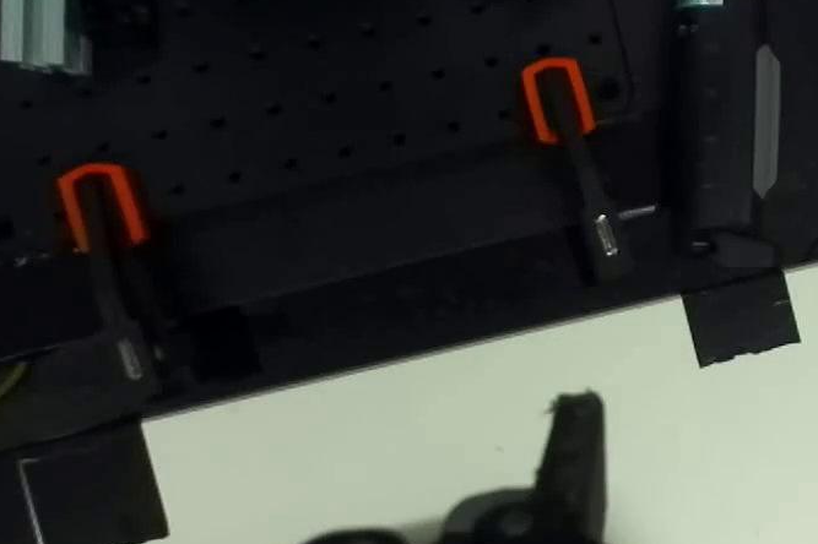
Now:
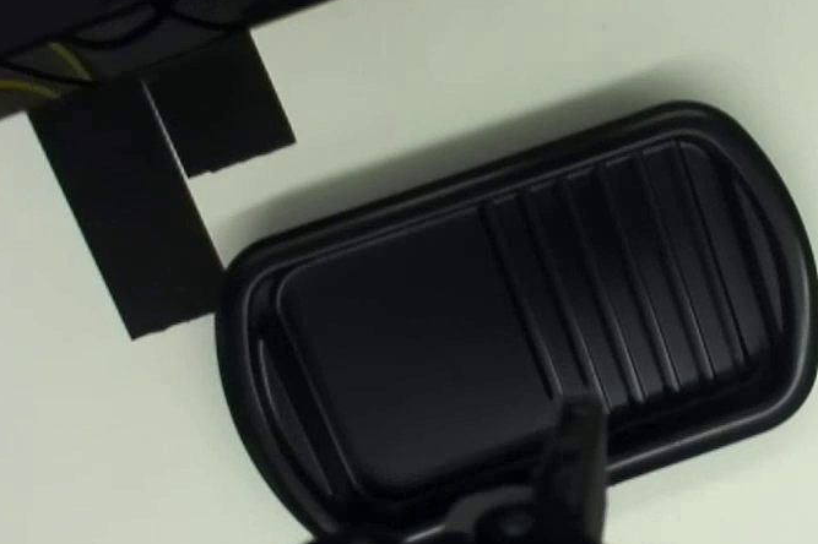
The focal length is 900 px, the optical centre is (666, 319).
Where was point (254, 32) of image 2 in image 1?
[145, 425]
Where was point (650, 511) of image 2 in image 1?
out of view
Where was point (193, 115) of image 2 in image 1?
[65, 500]
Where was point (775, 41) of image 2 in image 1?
[663, 476]
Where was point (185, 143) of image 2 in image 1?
[52, 528]
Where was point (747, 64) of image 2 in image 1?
[634, 495]
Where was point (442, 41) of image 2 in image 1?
[335, 449]
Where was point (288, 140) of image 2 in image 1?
[161, 532]
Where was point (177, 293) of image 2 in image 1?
out of view
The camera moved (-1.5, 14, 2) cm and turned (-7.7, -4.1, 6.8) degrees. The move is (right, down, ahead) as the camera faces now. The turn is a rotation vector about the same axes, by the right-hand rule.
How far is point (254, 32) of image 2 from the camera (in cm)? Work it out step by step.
In image 1: (145, 425)
Lens distortion: small
Corrected for the turn = (145, 425) rotated by (7.7, 4.1, -6.8) degrees = (241, 356)
Parallax in y = 356 - 32 = 324 px
Pixels from centre = 356 - 319 = 37 px
Depth = (focal length * move down - pixels from centre * move ahead) / parallax = (900 * 14 - 37 * 2) / 324 = (12600 - 74) / 324 = 12526 / 324 = 38.7 cm
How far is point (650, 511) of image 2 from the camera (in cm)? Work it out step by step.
In image 1: out of view, so can't triangulate
Estimated depth ≈ 43.5 cm
